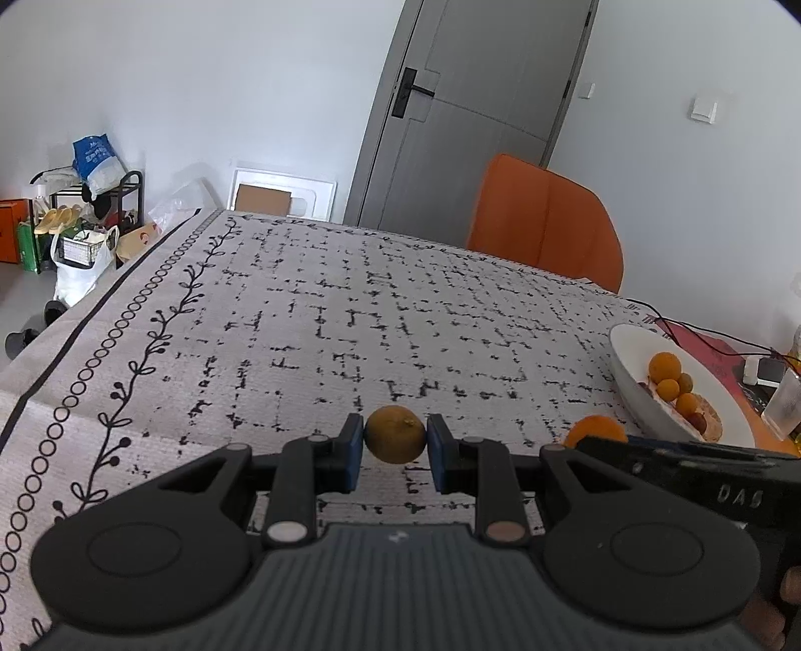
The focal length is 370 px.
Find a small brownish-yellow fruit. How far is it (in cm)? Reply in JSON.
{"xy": [393, 430], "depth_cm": 13.2}
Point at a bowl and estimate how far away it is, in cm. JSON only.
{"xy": [635, 344], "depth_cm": 34.4}
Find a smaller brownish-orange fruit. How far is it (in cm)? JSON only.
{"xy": [663, 367], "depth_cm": 31.9}
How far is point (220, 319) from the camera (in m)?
0.24
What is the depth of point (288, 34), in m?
1.12
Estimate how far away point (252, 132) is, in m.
1.35
